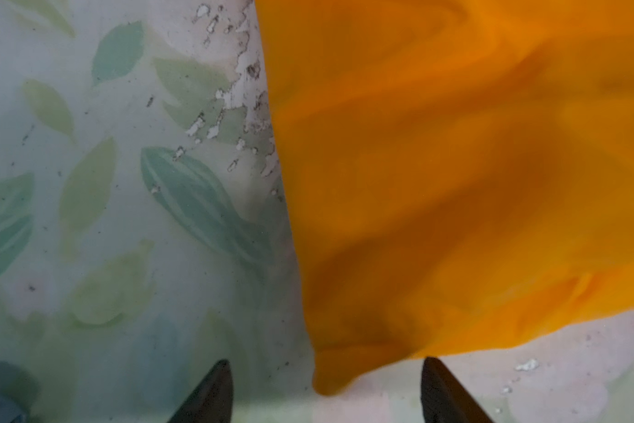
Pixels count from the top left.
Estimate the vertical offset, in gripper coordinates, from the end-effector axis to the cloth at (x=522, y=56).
up: 7.9 centimetres
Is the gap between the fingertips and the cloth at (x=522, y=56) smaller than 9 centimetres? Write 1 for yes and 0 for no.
0
